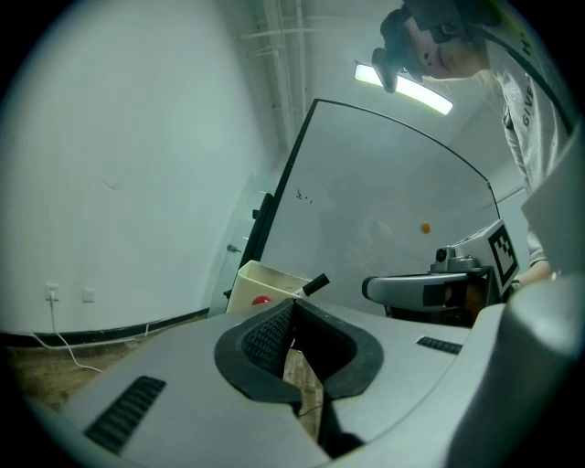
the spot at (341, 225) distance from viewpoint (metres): 0.33
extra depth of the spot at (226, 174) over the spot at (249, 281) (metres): 1.31
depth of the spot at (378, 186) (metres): 0.36
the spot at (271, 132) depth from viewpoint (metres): 2.21
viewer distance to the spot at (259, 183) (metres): 2.30
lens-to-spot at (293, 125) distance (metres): 2.26
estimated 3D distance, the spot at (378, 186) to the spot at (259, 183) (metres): 2.24
